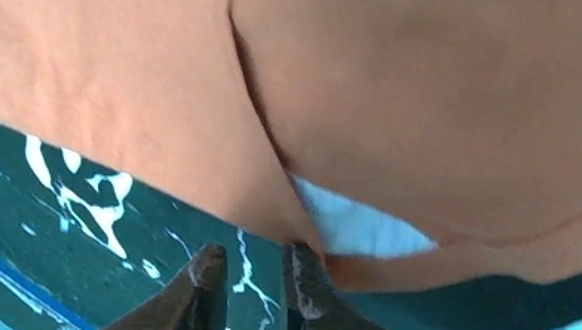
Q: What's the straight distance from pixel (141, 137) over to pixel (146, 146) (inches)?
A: 0.1 inches
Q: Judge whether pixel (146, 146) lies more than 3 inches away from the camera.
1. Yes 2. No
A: 1.
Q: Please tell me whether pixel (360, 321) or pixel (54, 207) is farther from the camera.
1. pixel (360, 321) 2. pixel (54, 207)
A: 2.
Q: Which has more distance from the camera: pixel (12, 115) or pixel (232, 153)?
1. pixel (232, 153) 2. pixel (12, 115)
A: 2.
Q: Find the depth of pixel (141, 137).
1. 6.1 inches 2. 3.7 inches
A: 1.
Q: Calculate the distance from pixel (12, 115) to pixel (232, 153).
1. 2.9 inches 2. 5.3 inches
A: 1.
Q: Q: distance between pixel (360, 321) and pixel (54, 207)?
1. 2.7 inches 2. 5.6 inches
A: 2.
